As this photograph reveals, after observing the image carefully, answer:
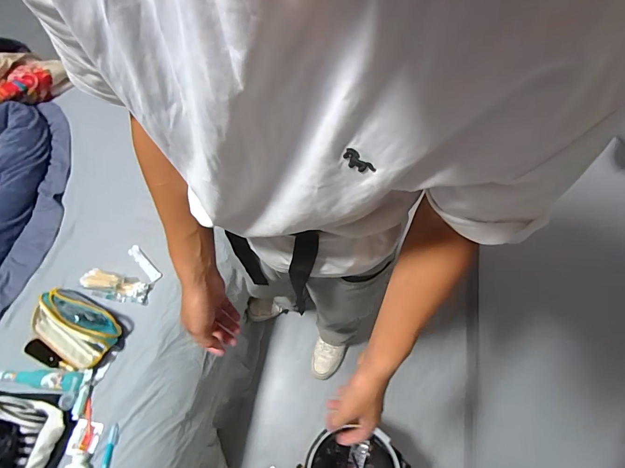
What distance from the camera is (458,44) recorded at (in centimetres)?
17.8

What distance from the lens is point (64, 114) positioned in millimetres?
1261

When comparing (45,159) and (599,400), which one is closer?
(599,400)

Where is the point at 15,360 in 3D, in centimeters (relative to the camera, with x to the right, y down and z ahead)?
(-79.2, 33.7, 96.3)

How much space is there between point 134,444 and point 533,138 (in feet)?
3.278

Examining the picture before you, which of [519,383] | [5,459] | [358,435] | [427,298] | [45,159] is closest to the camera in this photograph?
[427,298]

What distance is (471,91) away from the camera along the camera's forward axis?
19.3 centimetres

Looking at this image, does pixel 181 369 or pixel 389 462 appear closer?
pixel 181 369

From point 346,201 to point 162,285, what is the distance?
32.37 inches

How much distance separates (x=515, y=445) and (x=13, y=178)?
1637mm

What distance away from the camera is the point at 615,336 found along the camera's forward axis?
23.96 inches

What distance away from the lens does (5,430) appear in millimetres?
775

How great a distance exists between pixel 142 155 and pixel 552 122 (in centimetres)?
43.1

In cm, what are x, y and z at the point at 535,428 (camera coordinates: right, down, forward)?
(57.0, 49.9, 92.5)

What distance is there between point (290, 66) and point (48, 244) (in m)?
1.134

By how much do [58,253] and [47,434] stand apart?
469 millimetres

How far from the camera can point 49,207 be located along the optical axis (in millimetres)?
1096

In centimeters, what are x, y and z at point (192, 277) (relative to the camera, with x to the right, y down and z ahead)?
(-16.8, 6.1, 50.4)

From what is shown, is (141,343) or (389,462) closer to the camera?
(141,343)

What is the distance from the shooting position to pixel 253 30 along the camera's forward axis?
0.615ft

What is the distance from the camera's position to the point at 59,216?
108.6cm

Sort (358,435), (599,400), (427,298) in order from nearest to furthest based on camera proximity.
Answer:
(427,298)
(358,435)
(599,400)

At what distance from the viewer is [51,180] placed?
1141 millimetres
